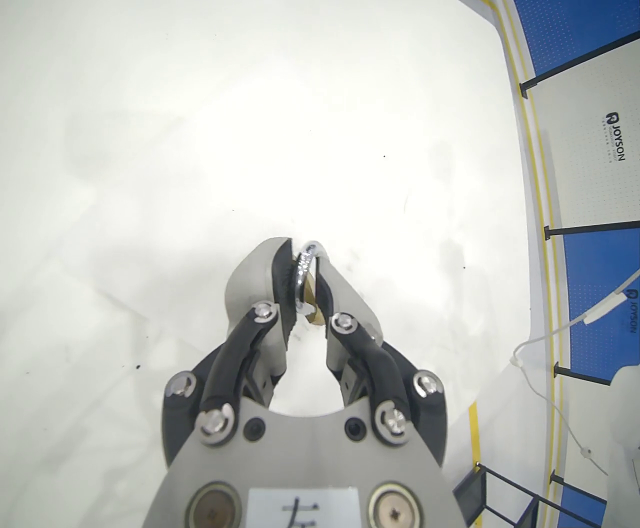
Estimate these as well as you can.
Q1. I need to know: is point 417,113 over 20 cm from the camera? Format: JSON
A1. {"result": true}

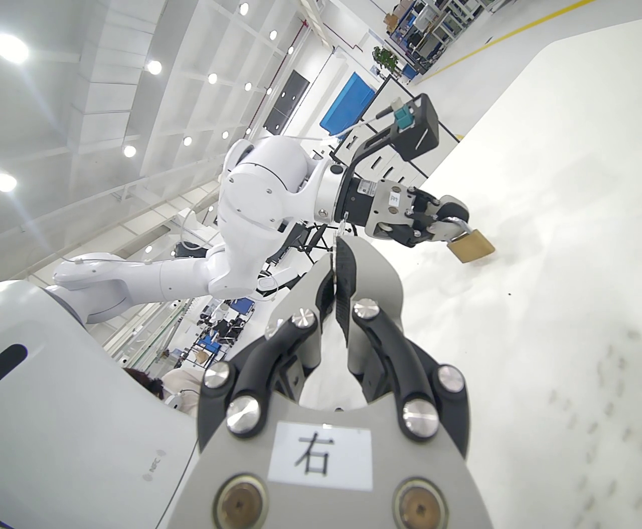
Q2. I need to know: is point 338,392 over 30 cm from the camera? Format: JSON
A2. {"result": true}

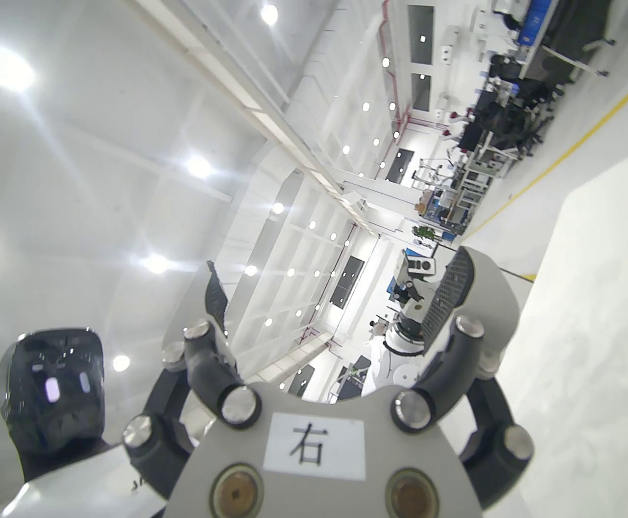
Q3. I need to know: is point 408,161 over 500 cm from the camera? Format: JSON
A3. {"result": true}

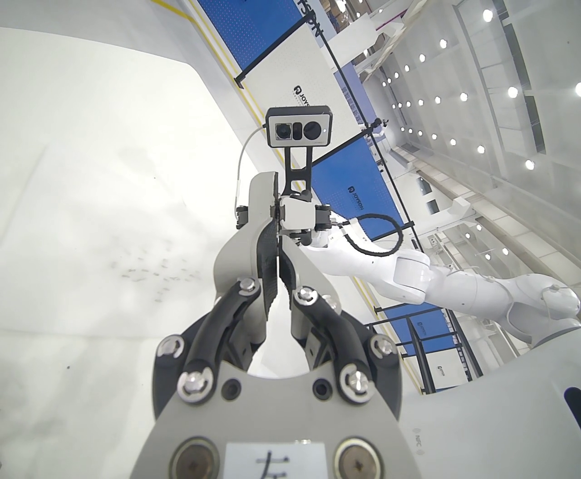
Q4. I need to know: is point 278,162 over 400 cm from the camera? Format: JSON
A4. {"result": false}

